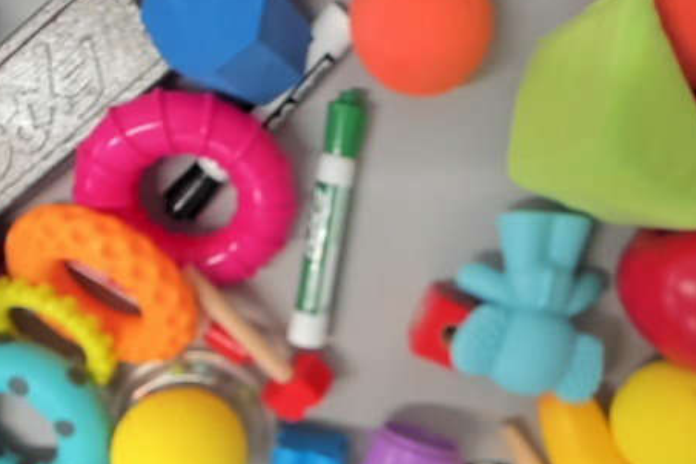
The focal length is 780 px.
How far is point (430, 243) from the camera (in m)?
0.39
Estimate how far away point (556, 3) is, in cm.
35.5
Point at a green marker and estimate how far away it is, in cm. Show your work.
Position in the image: (348, 119)
Endpoints: (306, 347), (351, 91)
Size in pixels = √((351 − 306)² + (347 − 91)²) = 260 px
True size ≈ 12.3 cm
Distance from the camera = focal length × true size / size in pixels = 780 × 12.3 / 260 = 36.9 cm
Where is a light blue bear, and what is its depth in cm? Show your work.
Position in the image: (518, 338)
Endpoints: (527, 393), (530, 210)
Size in pixels = √((530 − 527)² + (393 − 210)²) = 183 px
True size ≈ 8.5 cm
Distance from the camera = focal length × true size / size in pixels = 780 × 8.5 / 183 = 36.2 cm
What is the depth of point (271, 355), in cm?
38.1
